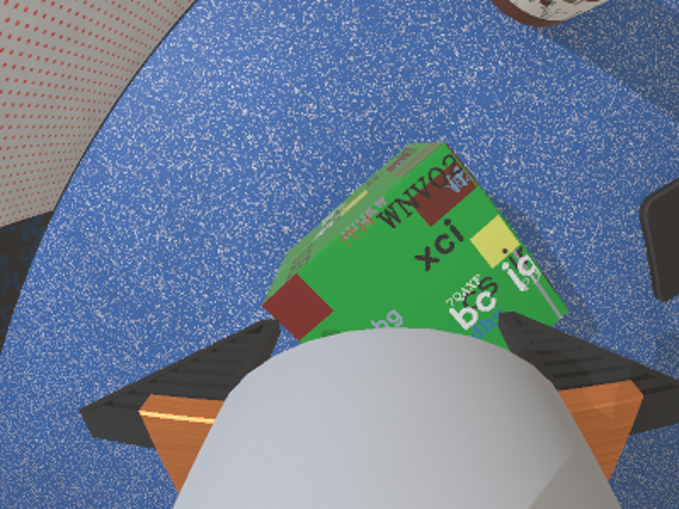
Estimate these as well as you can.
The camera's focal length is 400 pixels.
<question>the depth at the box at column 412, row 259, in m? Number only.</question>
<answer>0.131</answer>
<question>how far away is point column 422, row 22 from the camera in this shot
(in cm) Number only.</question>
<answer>17.3</answer>
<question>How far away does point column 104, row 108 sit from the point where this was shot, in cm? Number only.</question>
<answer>71.9</answer>
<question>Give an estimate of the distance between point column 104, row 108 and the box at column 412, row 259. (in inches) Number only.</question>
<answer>33.4</answer>
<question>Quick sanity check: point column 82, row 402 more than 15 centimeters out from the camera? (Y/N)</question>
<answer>Y</answer>
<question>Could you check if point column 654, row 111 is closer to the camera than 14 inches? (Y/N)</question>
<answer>Y</answer>
